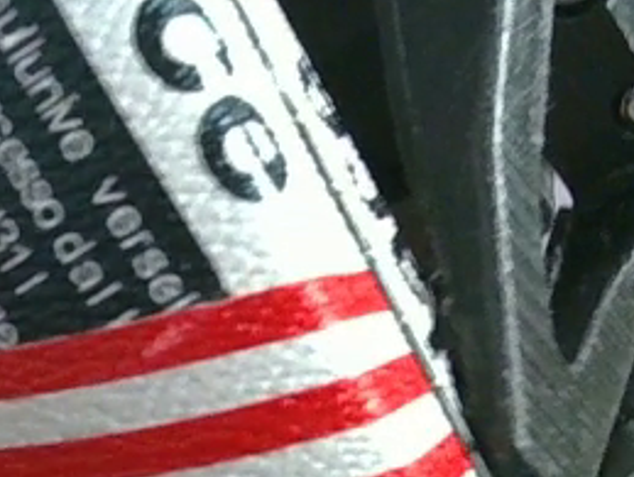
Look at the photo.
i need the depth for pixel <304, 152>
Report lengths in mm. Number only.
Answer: 79
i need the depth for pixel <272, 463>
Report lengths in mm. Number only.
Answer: 74
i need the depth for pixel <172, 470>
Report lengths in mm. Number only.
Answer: 74
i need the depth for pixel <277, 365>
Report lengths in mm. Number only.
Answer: 74
